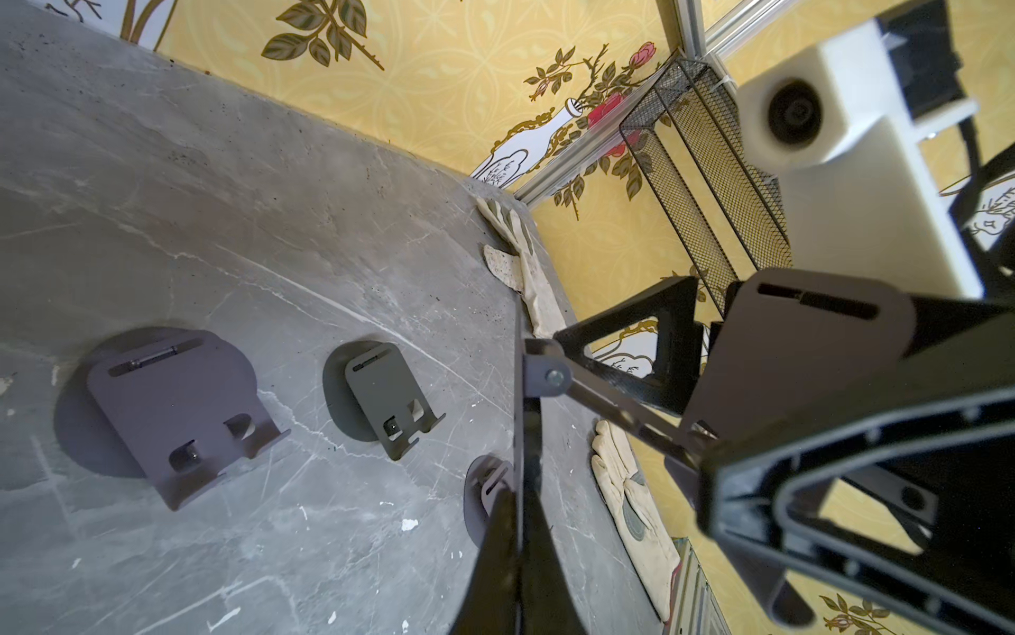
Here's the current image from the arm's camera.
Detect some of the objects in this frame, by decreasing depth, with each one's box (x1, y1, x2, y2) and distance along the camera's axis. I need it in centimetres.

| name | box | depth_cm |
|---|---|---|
| black wire mesh basket | [620, 58, 792, 316] | 58.6 |
| white glove | [476, 198, 566, 338] | 55.9 |
| dark gray phone stand | [345, 343, 445, 460] | 29.8 |
| dark gray phone stand | [87, 331, 290, 511] | 19.9 |

